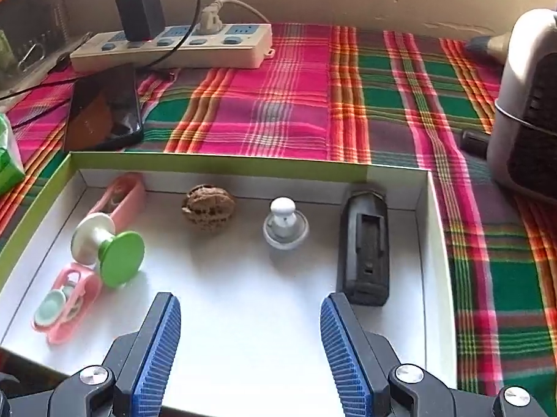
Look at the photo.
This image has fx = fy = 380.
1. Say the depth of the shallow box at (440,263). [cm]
16.5cm
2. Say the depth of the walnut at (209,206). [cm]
21.3cm
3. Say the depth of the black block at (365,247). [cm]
18.6cm
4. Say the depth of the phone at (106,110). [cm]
33.3cm
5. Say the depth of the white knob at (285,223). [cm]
20.3cm
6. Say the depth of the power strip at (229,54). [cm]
37.3cm
